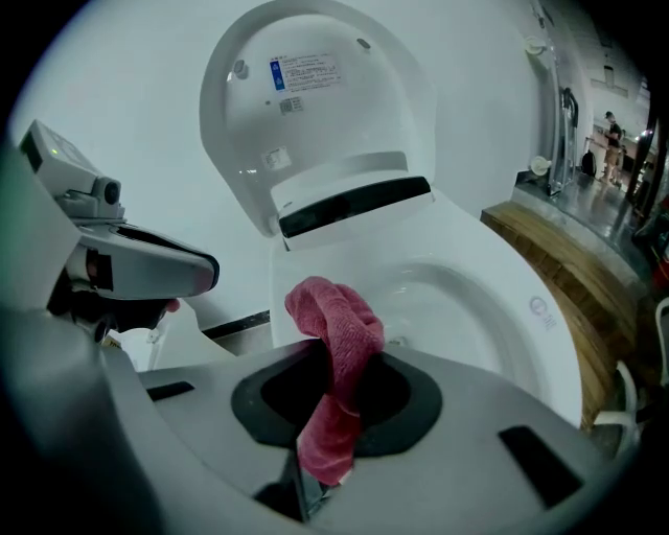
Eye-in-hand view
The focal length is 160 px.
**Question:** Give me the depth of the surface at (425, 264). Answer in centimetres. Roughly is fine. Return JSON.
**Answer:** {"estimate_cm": 25}

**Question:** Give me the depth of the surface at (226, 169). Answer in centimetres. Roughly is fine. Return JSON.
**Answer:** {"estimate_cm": 21}

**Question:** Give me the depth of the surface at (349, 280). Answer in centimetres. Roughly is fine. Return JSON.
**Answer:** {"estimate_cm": 23}

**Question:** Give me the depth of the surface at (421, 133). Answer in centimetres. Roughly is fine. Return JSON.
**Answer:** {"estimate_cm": 26}

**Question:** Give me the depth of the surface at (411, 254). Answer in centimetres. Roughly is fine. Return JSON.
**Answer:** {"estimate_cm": 25}

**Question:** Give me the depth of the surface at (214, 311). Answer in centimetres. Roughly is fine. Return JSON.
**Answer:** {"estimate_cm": 64}

